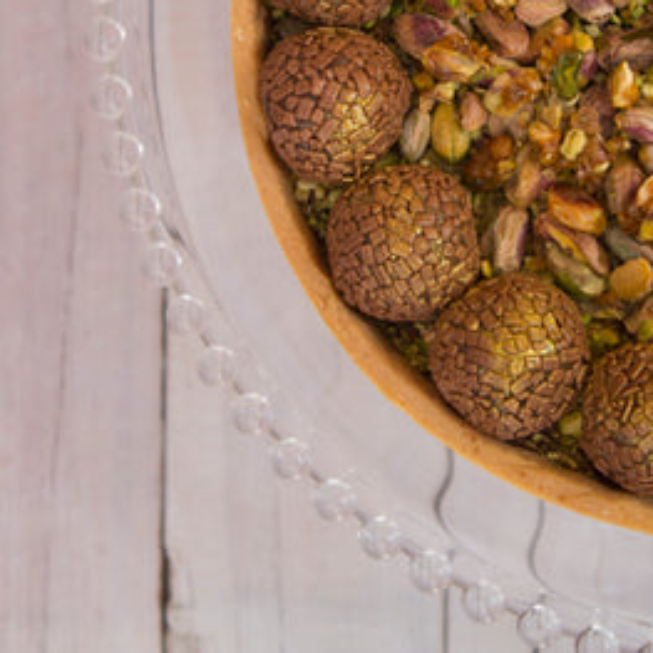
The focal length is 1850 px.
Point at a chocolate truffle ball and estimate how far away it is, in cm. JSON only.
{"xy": [510, 356], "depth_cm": 36.2}
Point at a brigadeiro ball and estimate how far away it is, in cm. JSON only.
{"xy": [333, 103], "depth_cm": 36.5}
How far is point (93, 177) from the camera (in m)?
0.452
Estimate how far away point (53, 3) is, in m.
0.451
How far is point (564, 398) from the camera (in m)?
0.370
